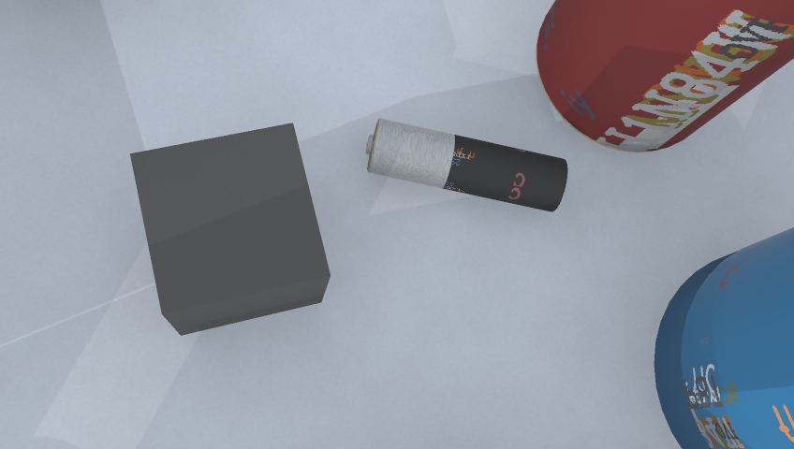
**Which is at less depth: the block near (230, 228) or the battery near (466, 165)?**
the block

**I'm about to grab the block near (230, 228). How wide is it? No need to be exact.**
I'd estimate 0.03 meters.

